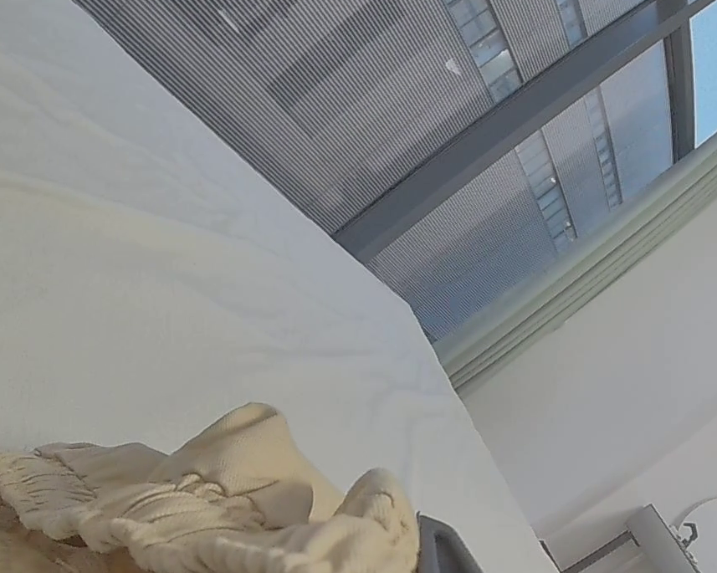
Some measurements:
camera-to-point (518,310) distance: 6.0 feet
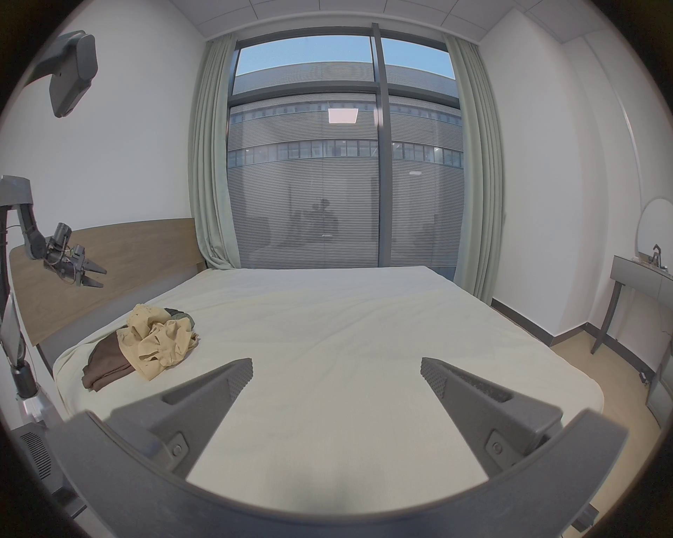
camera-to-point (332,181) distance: 4.8 feet
